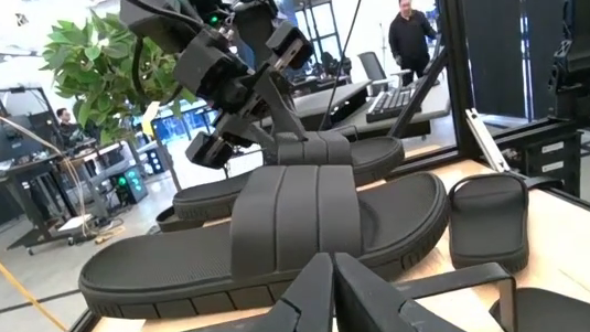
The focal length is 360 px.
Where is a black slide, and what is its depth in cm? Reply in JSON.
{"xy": [216, 269], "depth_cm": 21.6}
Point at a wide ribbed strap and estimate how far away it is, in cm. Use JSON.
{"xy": [297, 205], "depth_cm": 20.3}
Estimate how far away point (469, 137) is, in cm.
74.8
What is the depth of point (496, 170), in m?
0.677
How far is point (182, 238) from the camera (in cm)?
26.9
